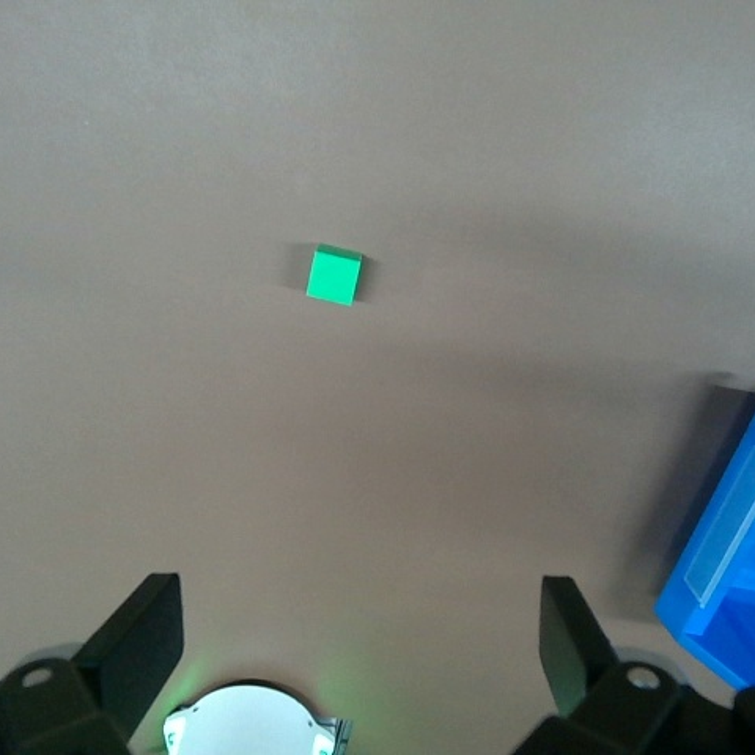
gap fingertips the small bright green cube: 327 millimetres.
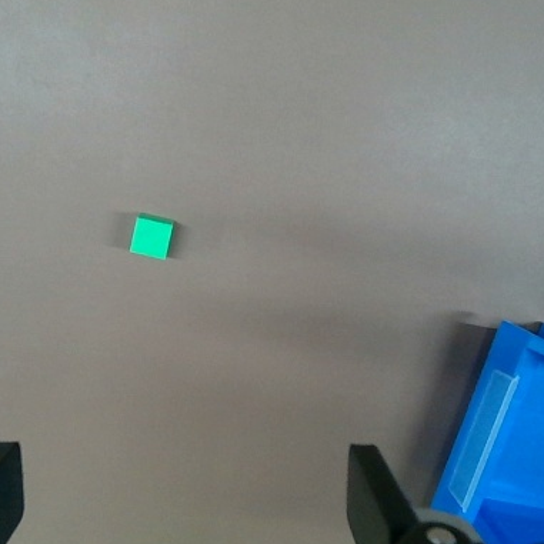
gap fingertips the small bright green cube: 380 millimetres.
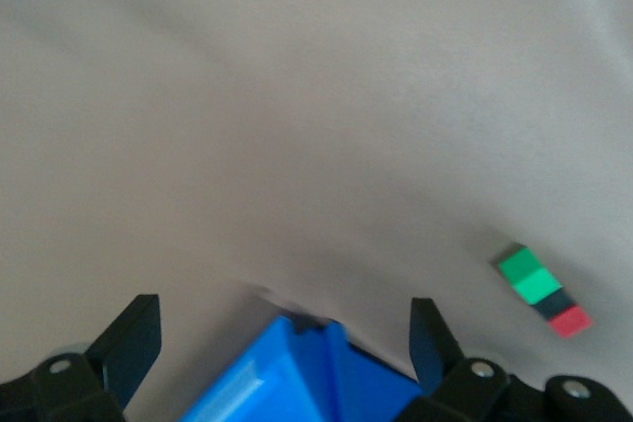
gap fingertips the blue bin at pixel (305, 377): 239 millimetres.
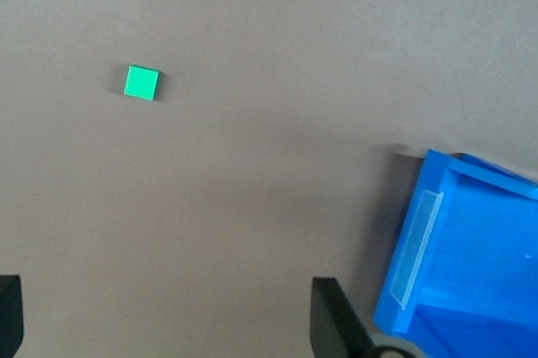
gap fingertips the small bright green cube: 435 millimetres.
